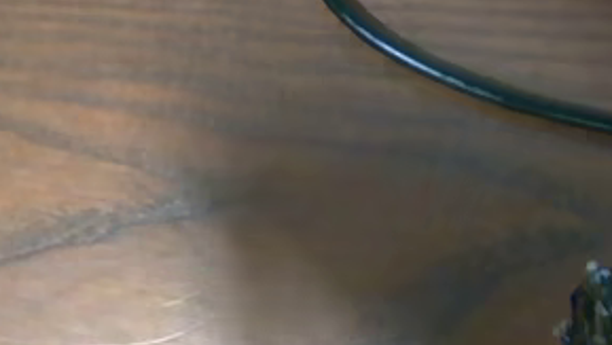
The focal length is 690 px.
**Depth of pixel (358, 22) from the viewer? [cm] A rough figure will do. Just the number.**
18

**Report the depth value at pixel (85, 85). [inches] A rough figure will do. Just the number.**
7

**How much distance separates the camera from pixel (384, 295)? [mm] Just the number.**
169

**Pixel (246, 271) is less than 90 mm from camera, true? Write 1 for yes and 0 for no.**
0

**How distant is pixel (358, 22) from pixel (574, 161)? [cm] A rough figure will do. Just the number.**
6

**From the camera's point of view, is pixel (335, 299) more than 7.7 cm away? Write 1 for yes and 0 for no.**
1

